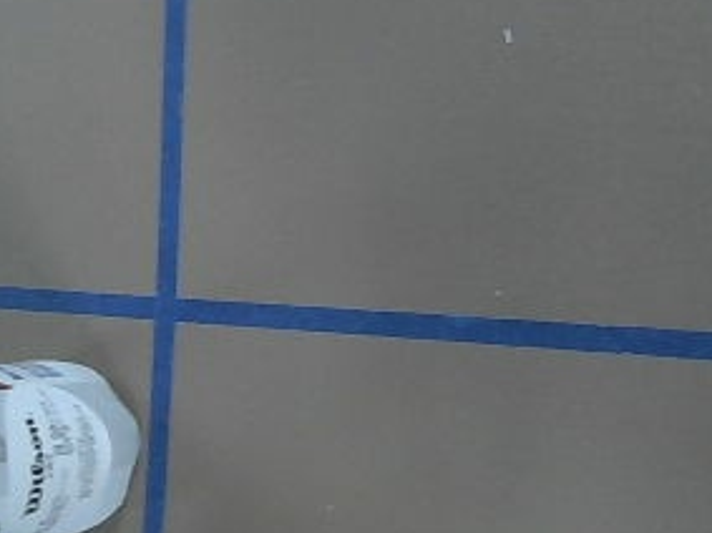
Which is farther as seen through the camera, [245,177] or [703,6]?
[245,177]

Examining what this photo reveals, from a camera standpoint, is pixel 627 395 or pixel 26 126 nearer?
pixel 627 395

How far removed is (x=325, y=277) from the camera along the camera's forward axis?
465mm

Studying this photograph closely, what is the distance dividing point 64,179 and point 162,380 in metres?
0.10

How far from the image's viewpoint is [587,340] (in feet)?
1.43

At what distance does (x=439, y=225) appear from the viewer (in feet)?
1.49

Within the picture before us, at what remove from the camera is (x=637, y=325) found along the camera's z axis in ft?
1.41

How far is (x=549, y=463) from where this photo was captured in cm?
43.6

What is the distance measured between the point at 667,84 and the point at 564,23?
4.3 cm

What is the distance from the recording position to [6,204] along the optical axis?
0.51 m

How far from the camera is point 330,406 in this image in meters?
0.46

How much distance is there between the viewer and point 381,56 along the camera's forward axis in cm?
46.2

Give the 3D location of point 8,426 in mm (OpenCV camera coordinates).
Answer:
(-121, 55, 392)

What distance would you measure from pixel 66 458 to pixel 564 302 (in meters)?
0.19

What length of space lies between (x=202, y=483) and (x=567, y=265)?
17.2 centimetres

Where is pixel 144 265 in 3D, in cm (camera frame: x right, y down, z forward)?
(-9.0, -0.1, 49.0)

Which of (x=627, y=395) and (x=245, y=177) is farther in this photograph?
(x=245, y=177)

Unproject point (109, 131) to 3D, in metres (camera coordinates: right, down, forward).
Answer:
(-0.106, -0.058, 0.498)

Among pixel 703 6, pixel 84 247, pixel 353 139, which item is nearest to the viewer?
pixel 703 6

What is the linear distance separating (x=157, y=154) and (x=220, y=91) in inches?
1.50

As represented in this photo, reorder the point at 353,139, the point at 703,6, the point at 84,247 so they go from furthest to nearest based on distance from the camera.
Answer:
the point at 84,247, the point at 353,139, the point at 703,6

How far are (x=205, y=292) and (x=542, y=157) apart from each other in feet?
0.48

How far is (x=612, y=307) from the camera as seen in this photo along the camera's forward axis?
0.43m
